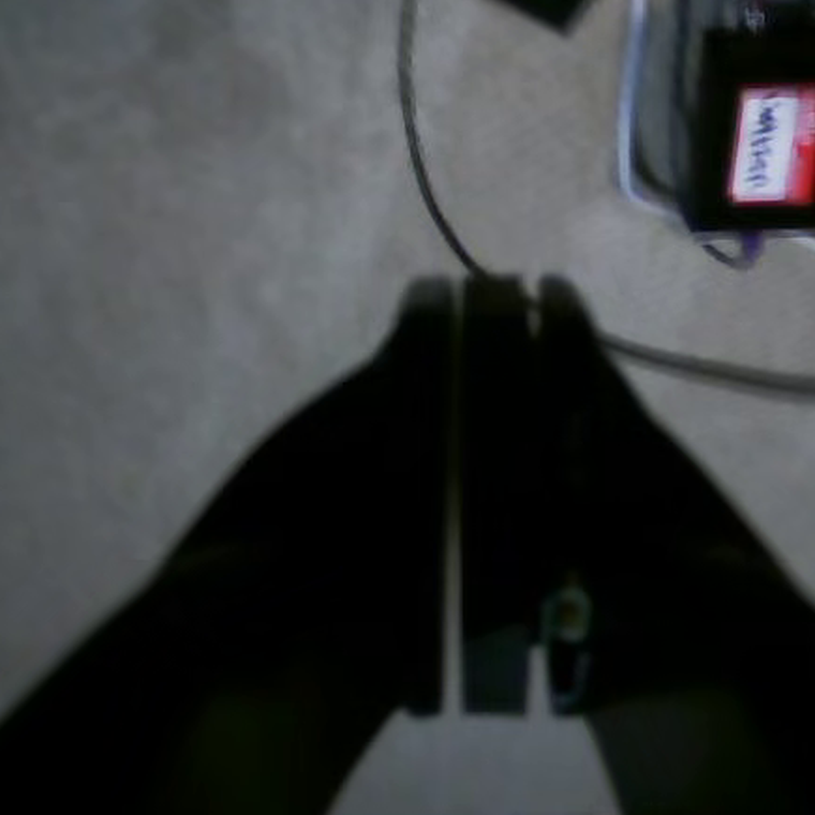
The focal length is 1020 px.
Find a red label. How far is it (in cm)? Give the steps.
Pixel: (778, 141)
Endpoints: (770, 207), (786, 85)
Size in the image = sqrt((786 - 770)**2 + (207 - 85)**2) = 123 px
Physical size ~ 7.7 cm
Depth = focal length * physical size / size in the image = 1020 * 7.7 / 123 = 63.9 cm
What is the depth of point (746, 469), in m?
0.927
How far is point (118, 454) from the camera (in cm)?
88.6
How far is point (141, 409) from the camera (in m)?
0.857
